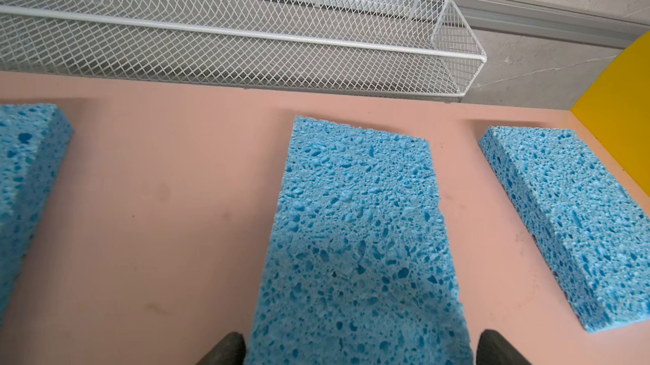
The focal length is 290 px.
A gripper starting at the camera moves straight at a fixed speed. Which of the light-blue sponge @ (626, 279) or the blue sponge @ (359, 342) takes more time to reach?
the light-blue sponge

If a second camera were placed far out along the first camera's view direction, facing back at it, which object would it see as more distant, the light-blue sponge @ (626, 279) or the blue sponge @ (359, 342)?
the blue sponge

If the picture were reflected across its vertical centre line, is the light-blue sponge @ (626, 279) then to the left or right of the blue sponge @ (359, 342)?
left

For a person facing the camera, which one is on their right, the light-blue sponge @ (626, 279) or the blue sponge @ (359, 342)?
the blue sponge

